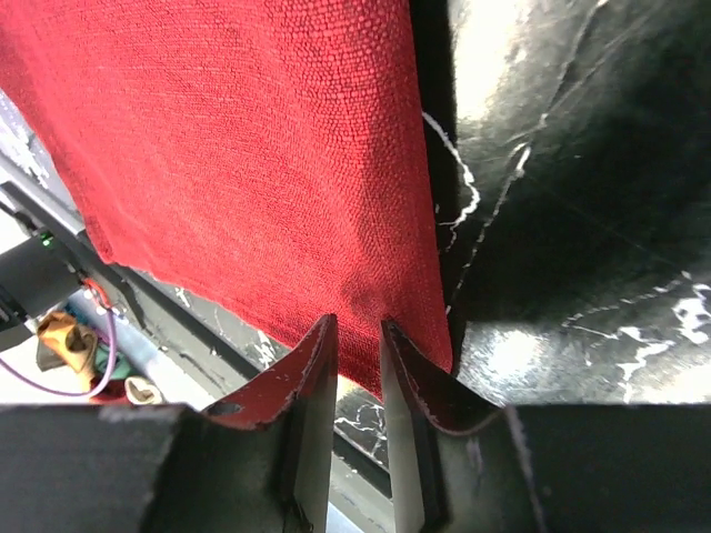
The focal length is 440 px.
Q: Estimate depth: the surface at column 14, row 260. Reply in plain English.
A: The distance from the camera to the surface at column 14, row 260 comes out to 37.3cm.
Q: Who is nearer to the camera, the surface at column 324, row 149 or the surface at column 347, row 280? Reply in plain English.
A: In the comparison between the surface at column 324, row 149 and the surface at column 347, row 280, the closer to the camera is the surface at column 324, row 149.
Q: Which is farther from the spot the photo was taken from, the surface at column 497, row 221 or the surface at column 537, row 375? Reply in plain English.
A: Looking at the surface at column 497, row 221 and the surface at column 537, row 375, the one further back is the surface at column 537, row 375.
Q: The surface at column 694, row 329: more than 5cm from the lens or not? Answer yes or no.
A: Yes.
